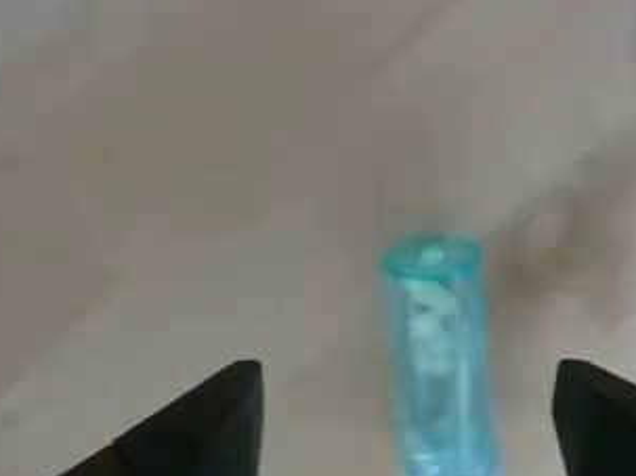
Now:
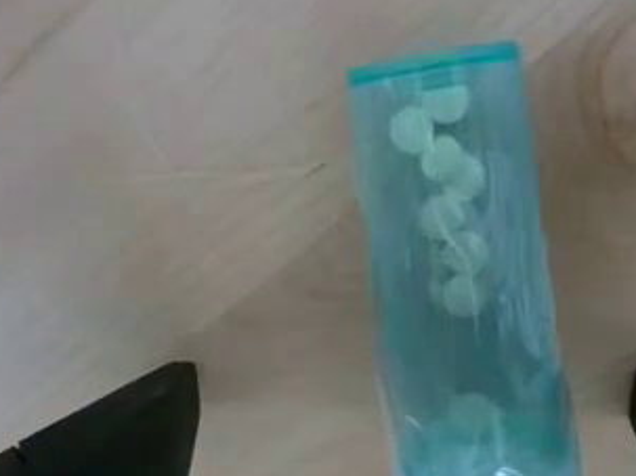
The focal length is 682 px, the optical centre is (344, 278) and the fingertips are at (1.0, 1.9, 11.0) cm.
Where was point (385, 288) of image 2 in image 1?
[399, 362]
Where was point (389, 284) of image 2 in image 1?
[401, 360]
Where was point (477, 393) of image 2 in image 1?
[447, 418]
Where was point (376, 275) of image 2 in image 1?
[394, 356]
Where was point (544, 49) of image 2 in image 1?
[492, 232]
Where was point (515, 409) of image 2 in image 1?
[465, 425]
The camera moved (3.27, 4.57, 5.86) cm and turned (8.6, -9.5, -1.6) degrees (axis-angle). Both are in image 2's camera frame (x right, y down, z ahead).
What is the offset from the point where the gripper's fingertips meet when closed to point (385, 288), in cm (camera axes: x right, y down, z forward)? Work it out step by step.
Match in image 1: (399, 362)
Lens distortion: small
With the camera's turn undone = (399, 362) rotated by (-8.6, 9.5, 1.6) degrees = (515, 476)
Shift in y = 476 - 288 = 188 px
Pixels from centre = 476 - 278 = 198 px
Depth = (focal length × move down - pixels from centre × move ahead) / shift = (682 × 4.57 - 198 × 5.86) / 188 = (3116.74 - 1160.28) / 188 = 1956.46 / 188 = 10.4 cm
Right of the camera = (x - centre x) × depth / focal length = (385 - 344) × 10.4 / 682 = 0.6 cm
Down from the camera = (y - centre y) × depth / focal length = (288 - 278) × 10.4 / 682 = 0.2 cm
Offset = (right, down, depth) - fingertips = (0.6, 0.2, 10.4) - (1.0, 1.9, 11.0) = (-0.4, -1.7, -0.6) cm
Between the fingers? no
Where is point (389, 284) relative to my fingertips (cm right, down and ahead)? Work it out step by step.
Match in image 1: (401, 360)
Lens distortion: small
With the camera's turn undone = (401, 360) rotated by (-8.6, 9.5, 1.6) degrees = (517, 474)
Shift in y = 474 - 284 = 190 px
Pixels from centre = 474 - 278 = 196 px
Depth = (focal length × move down - pixels from centre × move ahead) / shift = (682 × 4.57 - 196 × 5.86) / 190 = (3116.74 - 1148.56) / 190 = 1968.18 / 190 = 10.4 cm
Right of the camera = (x - centre x) × depth / focal length = (389 - 344) × 10.4 / 682 = 0.7 cm
Down from the camera = (y - centre y) × depth / focal length = (284 - 278) × 10.4 / 682 = 0.1 cm
Offset = (right, down, depth) - fingertips = (0.7, 0.1, 10.4) - (1.0, 1.9, 11.0) = (-0.3, -1.8, -0.6) cm
Between the fingers? no
